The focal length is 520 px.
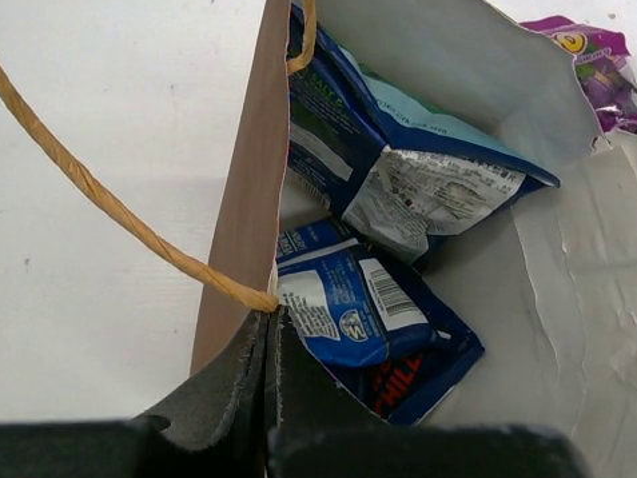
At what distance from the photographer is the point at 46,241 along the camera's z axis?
1.328 feet

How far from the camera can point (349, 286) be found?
0.989 ft

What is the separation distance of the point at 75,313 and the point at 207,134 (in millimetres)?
176

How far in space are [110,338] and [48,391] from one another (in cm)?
5.8

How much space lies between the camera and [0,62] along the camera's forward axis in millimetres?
432

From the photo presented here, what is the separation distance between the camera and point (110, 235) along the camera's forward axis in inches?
16.08

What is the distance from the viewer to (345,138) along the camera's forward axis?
0.785ft

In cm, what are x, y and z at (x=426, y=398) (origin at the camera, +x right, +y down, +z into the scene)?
(6.1, 9.0, 29.8)

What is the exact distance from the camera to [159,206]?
0.41 meters

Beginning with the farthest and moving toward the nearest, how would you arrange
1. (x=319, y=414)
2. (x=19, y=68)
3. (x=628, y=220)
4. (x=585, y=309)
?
(x=19, y=68)
(x=585, y=309)
(x=628, y=220)
(x=319, y=414)

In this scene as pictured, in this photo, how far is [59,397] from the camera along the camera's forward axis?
383 millimetres

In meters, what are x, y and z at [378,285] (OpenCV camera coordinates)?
(0.035, 0.027, 0.305)

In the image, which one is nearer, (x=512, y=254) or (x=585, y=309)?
(x=585, y=309)

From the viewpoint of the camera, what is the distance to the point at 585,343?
0.732 ft

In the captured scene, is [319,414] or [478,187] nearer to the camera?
[319,414]

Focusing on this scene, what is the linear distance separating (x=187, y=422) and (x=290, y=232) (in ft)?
0.87

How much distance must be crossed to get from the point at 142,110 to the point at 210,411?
39.6 cm

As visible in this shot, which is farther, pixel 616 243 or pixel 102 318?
pixel 102 318

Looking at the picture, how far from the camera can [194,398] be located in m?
0.09

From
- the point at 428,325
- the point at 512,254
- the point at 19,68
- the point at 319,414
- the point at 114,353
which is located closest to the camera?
the point at 319,414

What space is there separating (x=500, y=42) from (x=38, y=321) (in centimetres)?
37.4

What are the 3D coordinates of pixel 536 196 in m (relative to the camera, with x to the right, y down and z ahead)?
(0.100, -0.019, 0.241)

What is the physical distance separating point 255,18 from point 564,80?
33.2 cm
